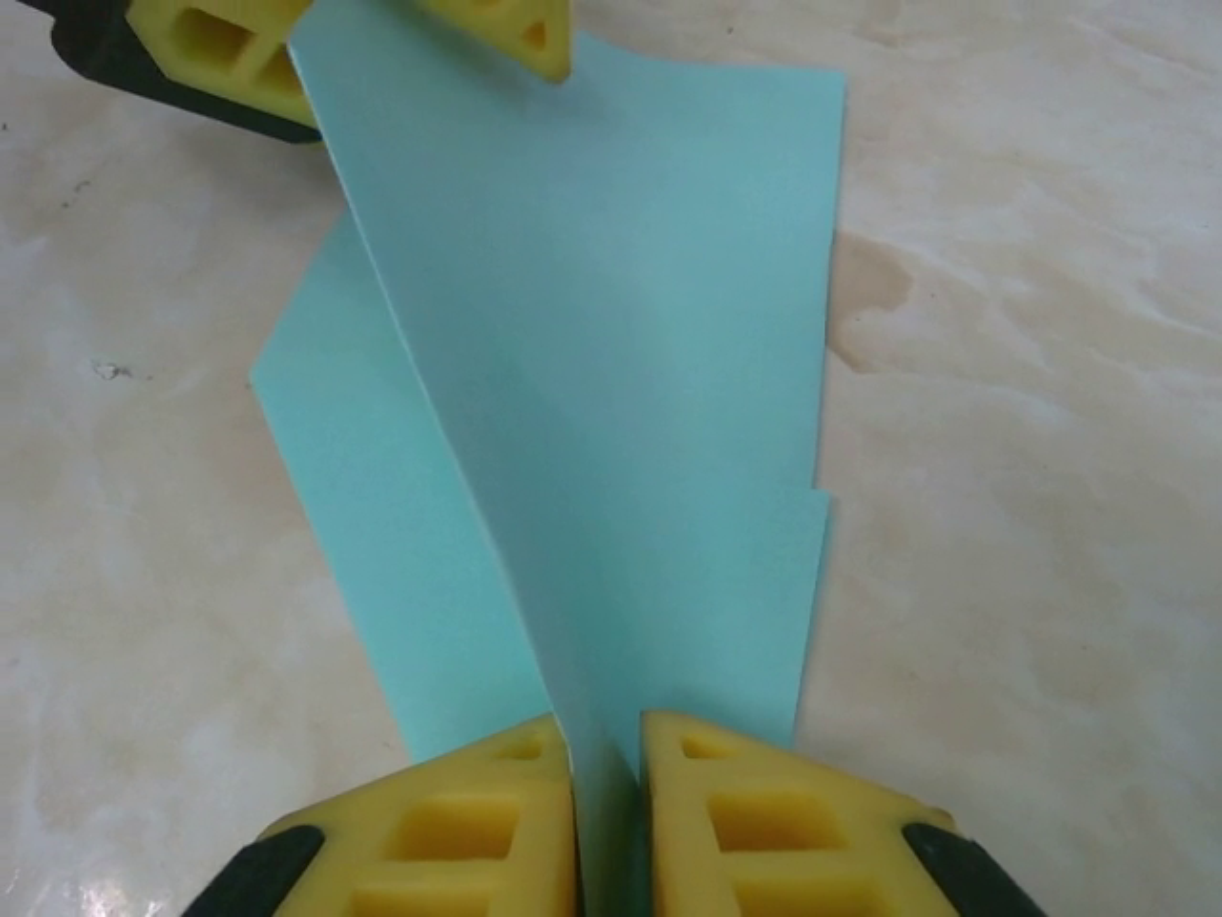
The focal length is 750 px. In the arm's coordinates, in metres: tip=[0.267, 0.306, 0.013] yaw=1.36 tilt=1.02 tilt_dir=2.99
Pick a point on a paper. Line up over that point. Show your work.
Paper: pixel (600, 249)
Spot straight below the gripper: (616, 750)
Gap right in the picture ~ -0.002 m
Gap up in the picture ~ 0.085 m
Picture right, in the arm's axes = (cos(yaw), sin(yaw)) = (cos(1.36), sin(1.36)) = (0.209, 0.978)
Picture up, in the arm's axes = (-sin(yaw), cos(yaw)) = (-0.978, 0.209)
Move = gap right * picture right + gap up * picture up = -0.002 * (0.209, 0.978) + 0.085 * (-0.978, 0.209) = (-0.084, 0.016) m
Target = tip + move = (0.267, 0.306) + (-0.084, 0.016) = (0.183, 0.322) m
Distance to move = sqrt((-0.084)**2 + 0.016**2) = 0.086 m
Lined up before the move (within 0.02 m)? 0.086 >= 0.02, so no
